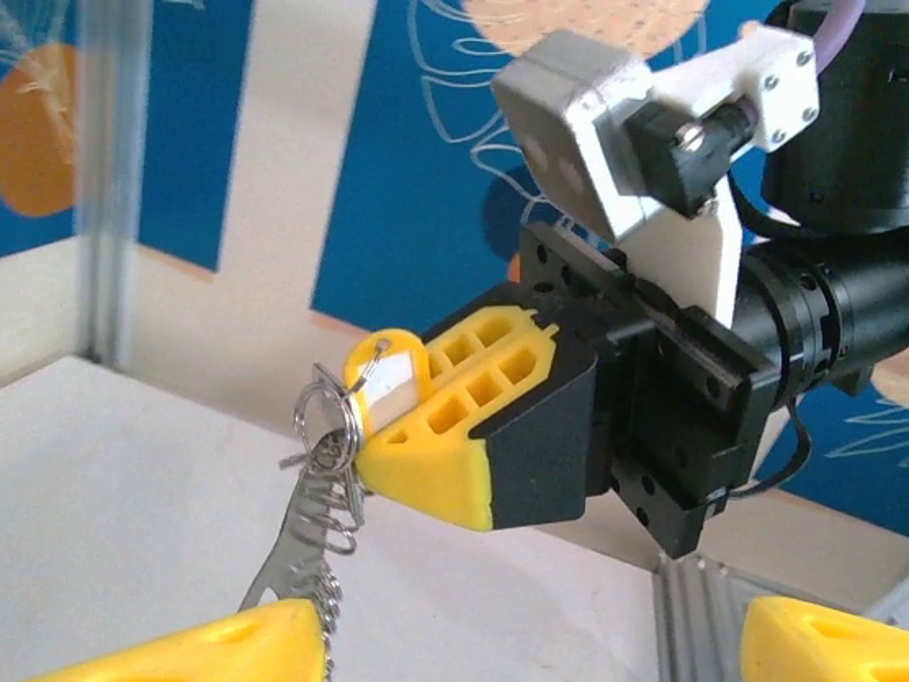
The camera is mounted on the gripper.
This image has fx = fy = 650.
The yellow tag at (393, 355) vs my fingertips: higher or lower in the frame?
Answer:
higher
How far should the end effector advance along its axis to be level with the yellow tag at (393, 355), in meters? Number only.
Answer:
0.081
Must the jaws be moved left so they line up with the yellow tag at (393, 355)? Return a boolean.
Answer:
true
